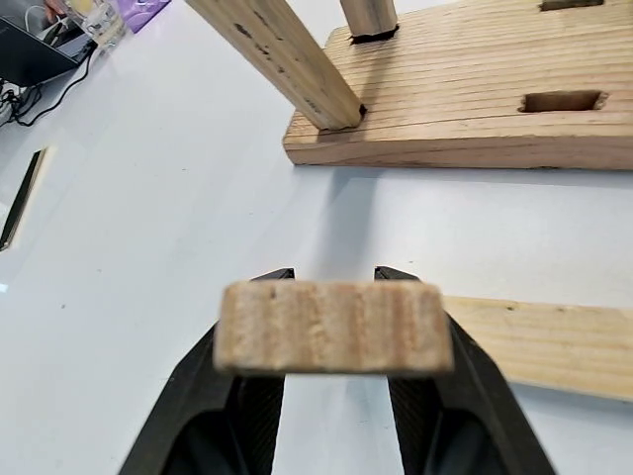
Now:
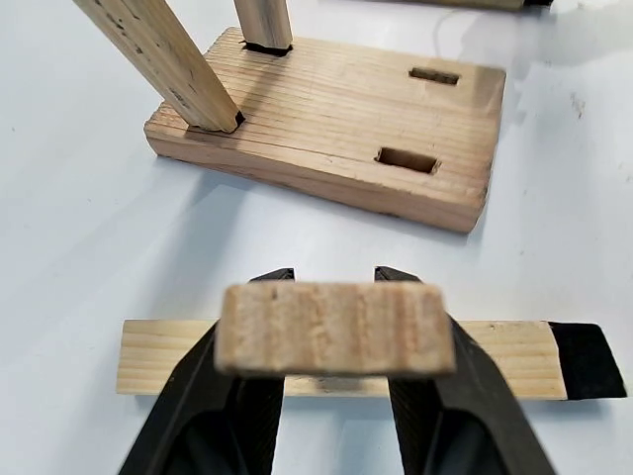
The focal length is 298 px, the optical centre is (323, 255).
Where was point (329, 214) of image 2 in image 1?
[469, 182]
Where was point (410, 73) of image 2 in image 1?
[541, 8]
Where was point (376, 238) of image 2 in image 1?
[533, 198]
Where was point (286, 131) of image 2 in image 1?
[410, 108]
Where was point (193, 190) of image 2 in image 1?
[328, 189]
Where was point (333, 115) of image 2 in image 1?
[458, 78]
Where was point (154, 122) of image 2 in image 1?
[290, 135]
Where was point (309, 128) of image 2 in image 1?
[433, 99]
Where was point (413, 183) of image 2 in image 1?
[576, 124]
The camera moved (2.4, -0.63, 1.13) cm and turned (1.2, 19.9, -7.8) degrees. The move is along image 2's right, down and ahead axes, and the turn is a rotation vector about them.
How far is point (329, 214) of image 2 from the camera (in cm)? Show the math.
Match in image 1: (469, 182)
Lens distortion: small
Corrected for the turn = (469, 182) rotated by (-1.2, -19.9, 7.8) degrees = (362, 207)
Parallax in x = 362 − 329 = 33 px
Pixels from centre = 362 − 323 = 39 px
Depth = (focal length × move right − pixels from centre × move ahead) ÷ parallax = (298 × 2.4 − 39 × 1.13) ÷ 33 = (715.2 − 44.07) ÷ 33 = 671.13 ÷ 33 = 20.3 cm
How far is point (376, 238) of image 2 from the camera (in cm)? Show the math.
Match in image 1: (533, 198)
Lens distortion: small
Corrected for the turn = (533, 198) rotated by (-1.2, -19.9, 7.8) degrees = (408, 231)
Parallax in x = 408 − 376 = 32 px
Pixels from centre = 408 − 323 = 85 px
Depth = (focal length × move right − pixels from centre × move ahead) ÷ parallax = (298 × 2.4 − 85 × 1.13) ÷ 32 = (715.2 − 96.05) ÷ 32 = 619.15 ÷ 32 = 19.3 cm
